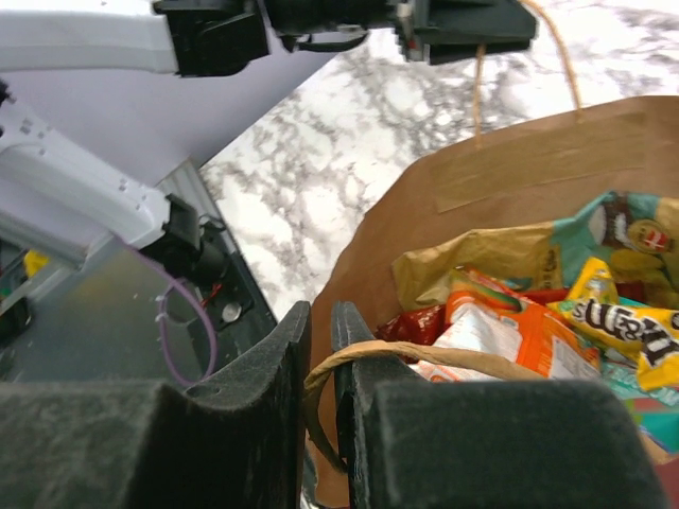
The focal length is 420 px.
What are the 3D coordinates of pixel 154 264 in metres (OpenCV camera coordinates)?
(-0.320, 0.014, 0.711)

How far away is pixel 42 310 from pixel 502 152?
0.868 meters

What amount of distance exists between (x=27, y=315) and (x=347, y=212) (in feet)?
2.196

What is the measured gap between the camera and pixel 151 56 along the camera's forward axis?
1.077 ft

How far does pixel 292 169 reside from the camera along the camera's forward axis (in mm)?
682

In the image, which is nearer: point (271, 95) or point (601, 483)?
point (601, 483)

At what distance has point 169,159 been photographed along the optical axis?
799 mm

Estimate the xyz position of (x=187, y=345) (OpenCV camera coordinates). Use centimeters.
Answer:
(-22.5, 12.9, 60.7)

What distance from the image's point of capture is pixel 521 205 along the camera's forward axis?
320 millimetres

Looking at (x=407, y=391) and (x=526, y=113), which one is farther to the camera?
(x=526, y=113)

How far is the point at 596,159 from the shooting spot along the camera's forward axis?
0.296 m

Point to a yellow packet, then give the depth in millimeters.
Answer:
[626, 334], 292 millimeters

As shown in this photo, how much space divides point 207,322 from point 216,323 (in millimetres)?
13

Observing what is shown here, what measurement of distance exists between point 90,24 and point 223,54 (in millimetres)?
95

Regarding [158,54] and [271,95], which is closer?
[158,54]

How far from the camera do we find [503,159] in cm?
30.9

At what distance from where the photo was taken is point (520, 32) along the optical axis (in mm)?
288

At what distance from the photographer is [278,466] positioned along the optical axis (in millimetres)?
63

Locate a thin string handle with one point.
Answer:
(477, 90)
